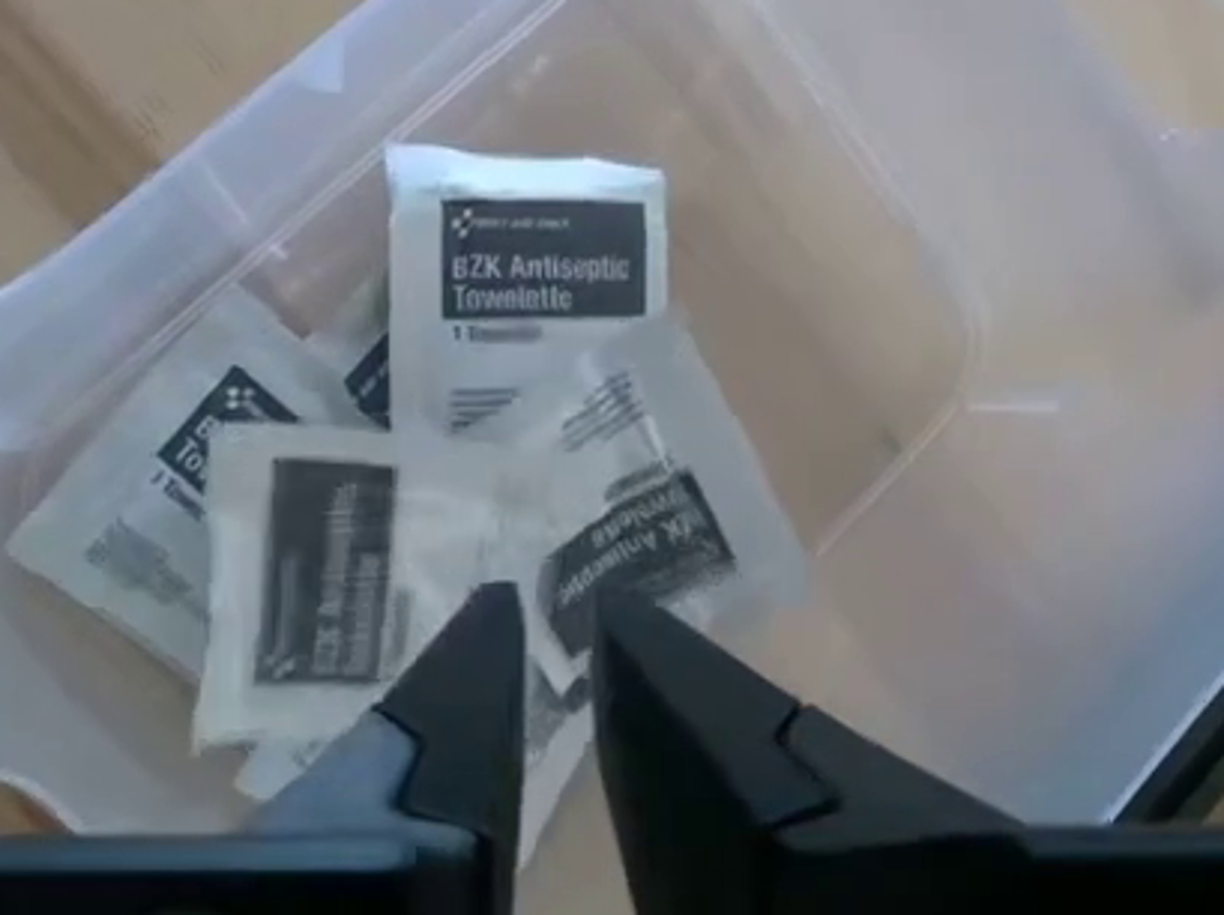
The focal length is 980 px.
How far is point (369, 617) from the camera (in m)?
0.159
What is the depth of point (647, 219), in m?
0.172
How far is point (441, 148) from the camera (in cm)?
17.9
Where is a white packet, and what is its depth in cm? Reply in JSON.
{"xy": [525, 234], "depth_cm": 16.7}
